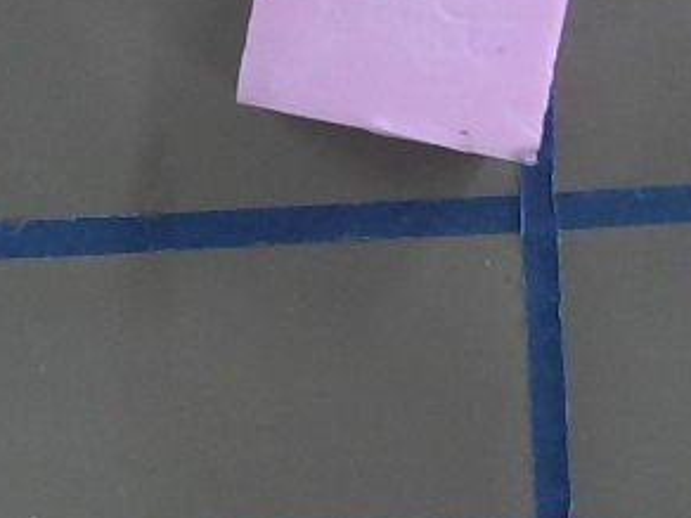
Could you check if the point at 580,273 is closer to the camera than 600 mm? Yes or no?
Yes
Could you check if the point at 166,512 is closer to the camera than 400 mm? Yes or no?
Yes
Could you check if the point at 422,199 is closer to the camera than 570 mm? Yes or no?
Yes
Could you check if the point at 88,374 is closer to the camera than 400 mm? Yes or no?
Yes
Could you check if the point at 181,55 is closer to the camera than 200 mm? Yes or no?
No
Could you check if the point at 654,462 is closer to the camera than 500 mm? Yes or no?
Yes
